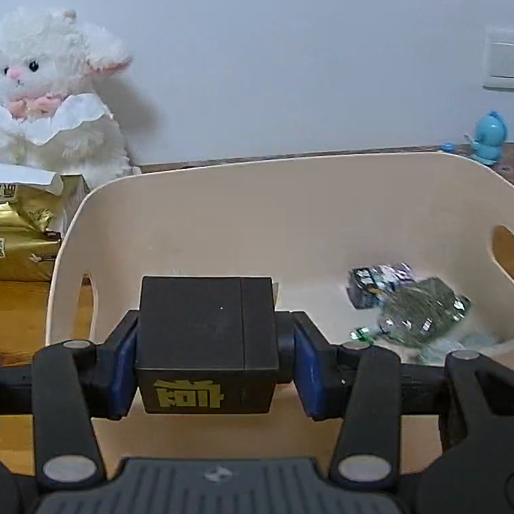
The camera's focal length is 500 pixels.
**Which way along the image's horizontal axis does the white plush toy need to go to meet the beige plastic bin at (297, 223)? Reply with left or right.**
Right.

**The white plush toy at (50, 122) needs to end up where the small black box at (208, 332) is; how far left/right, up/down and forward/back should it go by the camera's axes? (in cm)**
Right by 16.1 cm; down by 11.1 cm; back by 33.8 cm.

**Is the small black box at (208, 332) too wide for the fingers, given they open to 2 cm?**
Yep.

